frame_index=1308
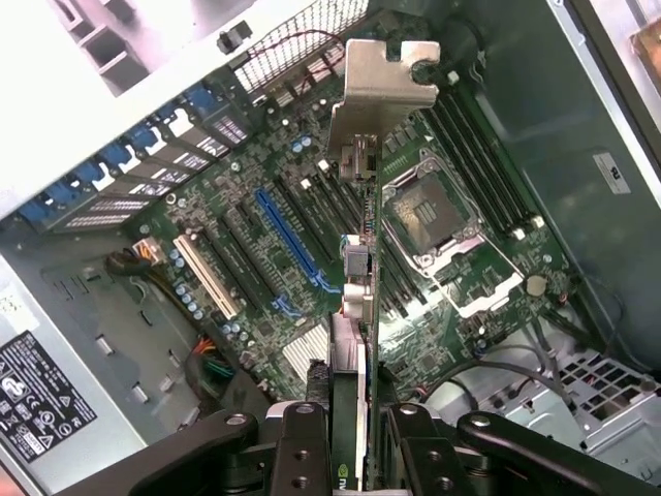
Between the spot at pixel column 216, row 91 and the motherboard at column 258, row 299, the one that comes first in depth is the spot at pixel column 216, row 91.
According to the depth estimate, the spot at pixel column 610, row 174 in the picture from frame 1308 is 26.3 centimetres from the camera.
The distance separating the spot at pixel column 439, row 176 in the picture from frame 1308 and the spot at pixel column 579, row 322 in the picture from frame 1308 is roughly 20.8 centimetres.
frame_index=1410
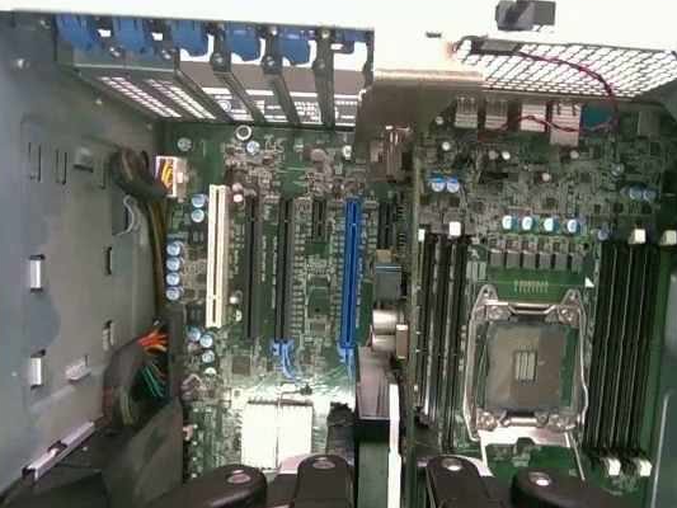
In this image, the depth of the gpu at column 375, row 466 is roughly 12.2 centimetres.
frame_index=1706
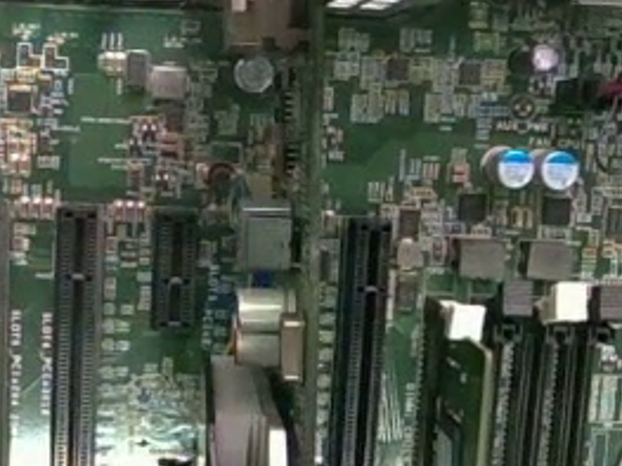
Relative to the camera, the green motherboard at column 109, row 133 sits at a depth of 19.6 centimetres.
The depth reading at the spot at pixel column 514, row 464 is 21.5 centimetres.
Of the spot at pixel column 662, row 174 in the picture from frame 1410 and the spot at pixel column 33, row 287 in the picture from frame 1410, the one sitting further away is the spot at pixel column 662, row 174 in the picture from frame 1410.
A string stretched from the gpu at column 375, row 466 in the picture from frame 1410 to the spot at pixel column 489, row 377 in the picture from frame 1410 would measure 21.5 centimetres.
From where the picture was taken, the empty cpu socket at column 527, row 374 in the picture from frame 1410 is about 31.8 centimetres away.
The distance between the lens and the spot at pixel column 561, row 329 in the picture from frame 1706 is 20.4 centimetres.
